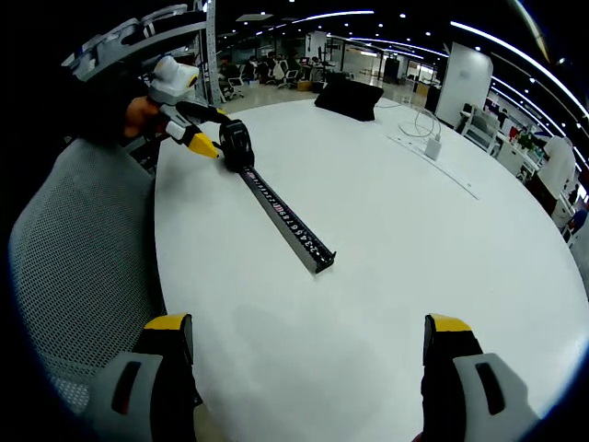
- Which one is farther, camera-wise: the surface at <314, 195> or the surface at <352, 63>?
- the surface at <352, 63>
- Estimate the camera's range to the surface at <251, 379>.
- about 13 cm
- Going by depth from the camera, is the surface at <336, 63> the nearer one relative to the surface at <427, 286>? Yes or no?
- no
